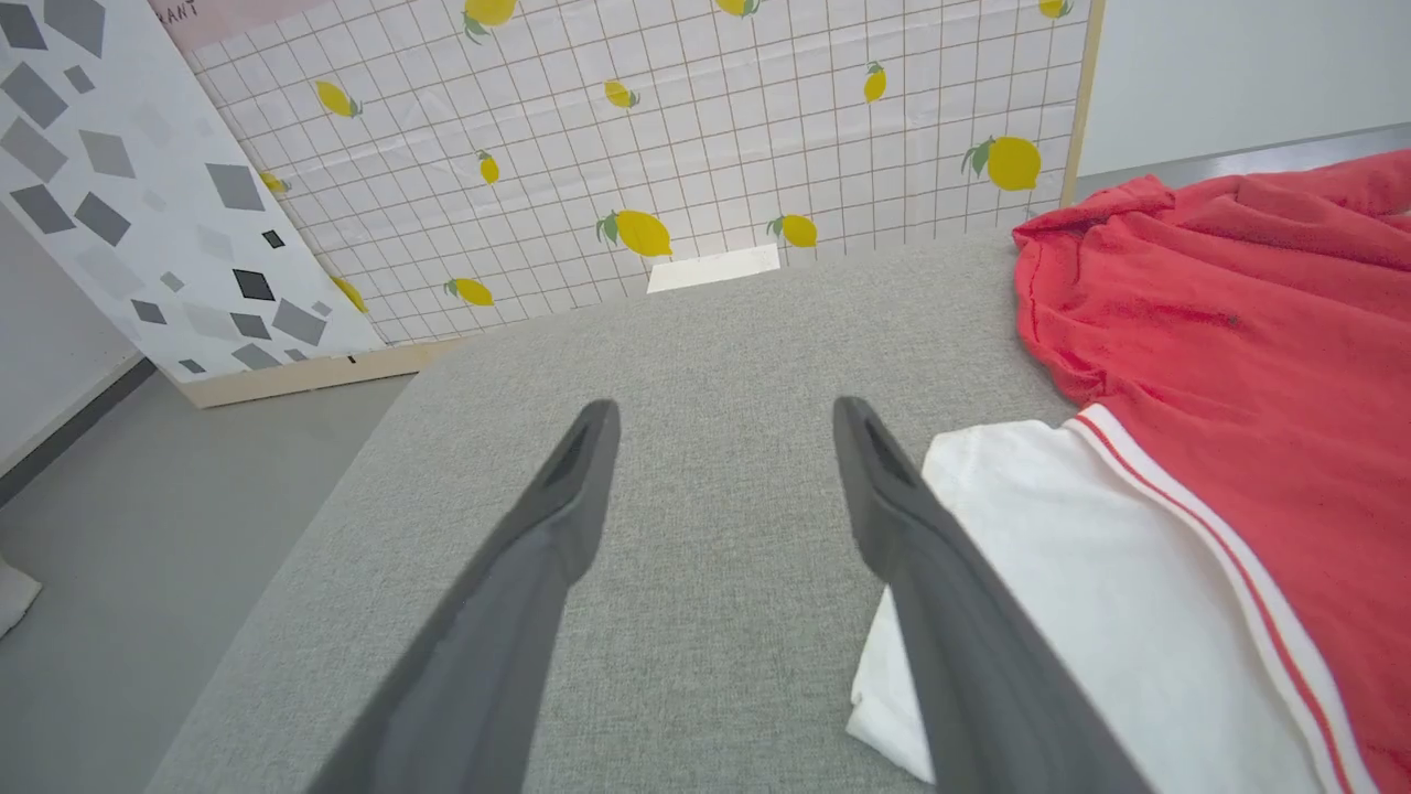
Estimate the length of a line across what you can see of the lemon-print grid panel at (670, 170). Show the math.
True size ≈ 126.8 cm
Edge pixels: (266, 170), (1067, 170)
Size in pixels = 1067 - 266 = 801 px
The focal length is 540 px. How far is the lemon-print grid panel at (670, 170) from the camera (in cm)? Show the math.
Depth = focal length · true size / size in pixels = 540 · 126.8 / 801 = 85.5 cm
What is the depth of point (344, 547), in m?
0.285
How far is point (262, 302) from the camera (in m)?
1.006
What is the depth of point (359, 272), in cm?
96.3
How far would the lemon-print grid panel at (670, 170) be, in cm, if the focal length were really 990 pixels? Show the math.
Depth = focal length · true size / size in pixels = 990 · 126.8 / 801 = 156.7 cm
